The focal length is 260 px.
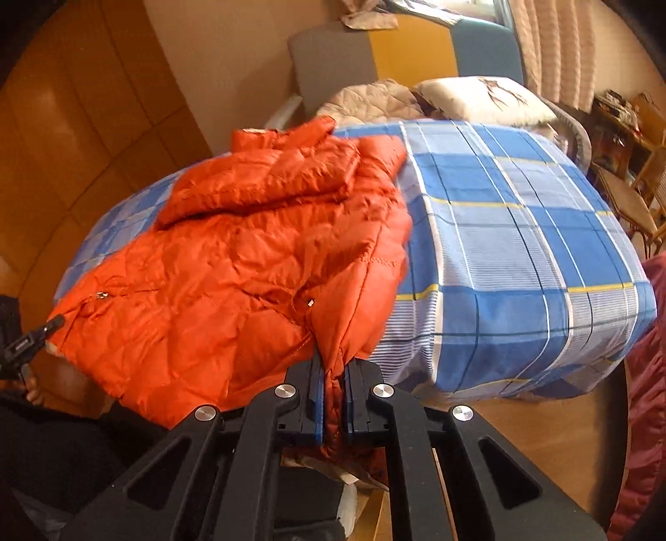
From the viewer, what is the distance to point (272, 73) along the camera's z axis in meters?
1.114

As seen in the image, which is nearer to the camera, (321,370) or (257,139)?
(321,370)

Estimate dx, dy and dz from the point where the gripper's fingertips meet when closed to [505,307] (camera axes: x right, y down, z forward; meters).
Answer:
(0.182, -0.008, 0.096)

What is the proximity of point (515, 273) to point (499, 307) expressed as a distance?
56 mm

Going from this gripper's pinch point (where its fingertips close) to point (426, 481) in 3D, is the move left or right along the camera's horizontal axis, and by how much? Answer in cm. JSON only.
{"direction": "right", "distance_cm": 2.1}

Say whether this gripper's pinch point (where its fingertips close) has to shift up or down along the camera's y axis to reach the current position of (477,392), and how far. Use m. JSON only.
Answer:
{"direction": "down", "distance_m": 0.098}

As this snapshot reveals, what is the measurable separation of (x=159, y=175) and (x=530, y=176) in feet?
5.427

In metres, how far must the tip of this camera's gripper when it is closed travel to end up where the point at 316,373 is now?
0.038

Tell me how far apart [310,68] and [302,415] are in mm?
1289

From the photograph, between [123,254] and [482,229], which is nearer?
[482,229]

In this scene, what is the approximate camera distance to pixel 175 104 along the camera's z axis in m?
1.164

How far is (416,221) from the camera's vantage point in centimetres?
32.8

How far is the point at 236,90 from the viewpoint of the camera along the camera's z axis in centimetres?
121.4

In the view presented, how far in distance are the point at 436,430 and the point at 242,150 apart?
53.1 centimetres

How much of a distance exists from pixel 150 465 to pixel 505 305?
0.970 ft

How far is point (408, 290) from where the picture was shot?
0.276 meters

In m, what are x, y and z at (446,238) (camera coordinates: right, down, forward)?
(0.141, -0.051, 0.294)

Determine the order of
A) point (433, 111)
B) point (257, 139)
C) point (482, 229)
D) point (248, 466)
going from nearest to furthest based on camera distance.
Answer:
point (248, 466), point (482, 229), point (257, 139), point (433, 111)

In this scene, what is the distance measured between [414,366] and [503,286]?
132 millimetres

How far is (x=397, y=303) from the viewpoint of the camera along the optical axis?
0.888 feet

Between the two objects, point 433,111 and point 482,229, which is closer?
point 482,229

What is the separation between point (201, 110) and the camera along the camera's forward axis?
1318 millimetres

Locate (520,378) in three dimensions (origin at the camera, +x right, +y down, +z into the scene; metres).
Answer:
(0.220, 0.115, 0.225)

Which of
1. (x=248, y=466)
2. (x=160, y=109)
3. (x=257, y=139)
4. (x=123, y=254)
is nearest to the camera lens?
(x=248, y=466)

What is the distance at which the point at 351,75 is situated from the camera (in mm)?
876

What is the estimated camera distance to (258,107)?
4.298 ft

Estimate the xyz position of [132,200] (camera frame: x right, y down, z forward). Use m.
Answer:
(-0.751, -0.297, 0.719)
